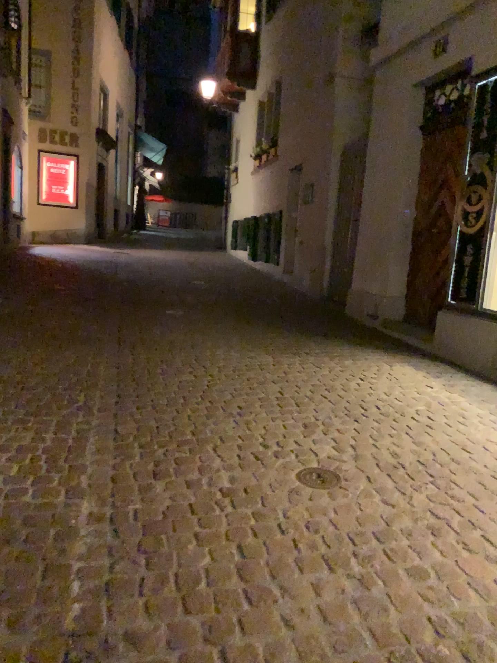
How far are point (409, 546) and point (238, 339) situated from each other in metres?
3.03

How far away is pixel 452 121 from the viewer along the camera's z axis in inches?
184

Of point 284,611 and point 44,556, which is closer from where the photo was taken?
point 284,611

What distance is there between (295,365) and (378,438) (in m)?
1.33

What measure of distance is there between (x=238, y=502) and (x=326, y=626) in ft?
2.31

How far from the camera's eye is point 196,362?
412 cm

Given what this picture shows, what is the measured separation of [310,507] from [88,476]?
960mm

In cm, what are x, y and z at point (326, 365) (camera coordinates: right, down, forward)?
(60, 31, 420)

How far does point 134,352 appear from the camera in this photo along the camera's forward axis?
14.1 ft

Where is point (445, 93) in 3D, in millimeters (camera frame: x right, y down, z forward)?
(1720, -2008, 4758)

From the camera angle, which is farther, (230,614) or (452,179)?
(452,179)

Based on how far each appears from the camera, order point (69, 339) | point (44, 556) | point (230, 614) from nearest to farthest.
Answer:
1. point (230, 614)
2. point (44, 556)
3. point (69, 339)

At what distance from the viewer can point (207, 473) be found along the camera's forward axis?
2.44 metres

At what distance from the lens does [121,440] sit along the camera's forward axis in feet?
9.02

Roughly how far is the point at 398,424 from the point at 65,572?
1.99 m

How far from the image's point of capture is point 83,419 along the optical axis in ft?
9.72

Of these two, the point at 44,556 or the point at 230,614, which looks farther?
the point at 44,556

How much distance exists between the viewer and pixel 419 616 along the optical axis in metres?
1.62

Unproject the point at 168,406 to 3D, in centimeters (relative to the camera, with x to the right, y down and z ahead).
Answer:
(-47, 49, 323)

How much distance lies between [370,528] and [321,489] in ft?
1.03

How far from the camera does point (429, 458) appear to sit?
106 inches

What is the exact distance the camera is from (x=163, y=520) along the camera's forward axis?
2066mm

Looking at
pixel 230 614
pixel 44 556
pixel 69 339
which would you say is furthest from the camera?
pixel 69 339
